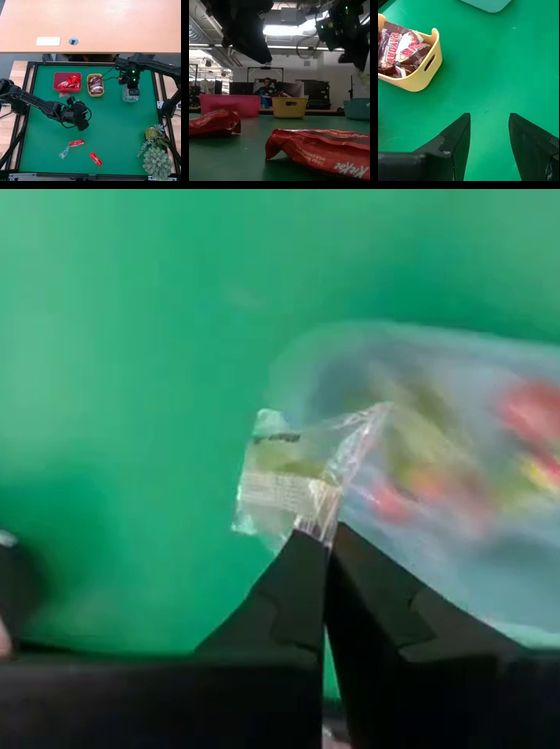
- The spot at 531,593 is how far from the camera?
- 8.7 in
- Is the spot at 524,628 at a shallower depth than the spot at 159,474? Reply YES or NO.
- YES
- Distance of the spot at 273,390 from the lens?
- 9.7 in
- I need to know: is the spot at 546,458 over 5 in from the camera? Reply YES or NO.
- YES
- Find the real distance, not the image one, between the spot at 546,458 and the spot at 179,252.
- 7.3 in
